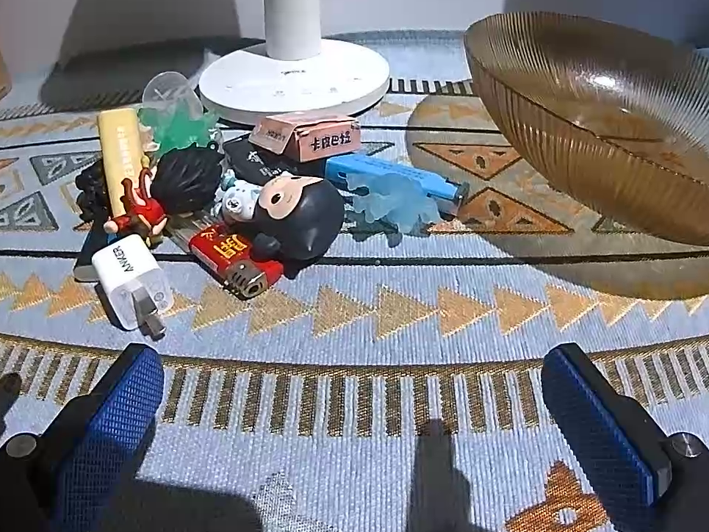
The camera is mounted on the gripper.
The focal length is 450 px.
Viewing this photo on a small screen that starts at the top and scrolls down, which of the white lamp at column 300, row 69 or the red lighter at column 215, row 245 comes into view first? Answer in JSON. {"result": "the white lamp"}
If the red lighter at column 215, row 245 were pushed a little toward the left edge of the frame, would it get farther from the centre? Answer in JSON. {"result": "yes"}
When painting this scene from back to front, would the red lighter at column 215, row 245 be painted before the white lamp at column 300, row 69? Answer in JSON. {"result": "no"}
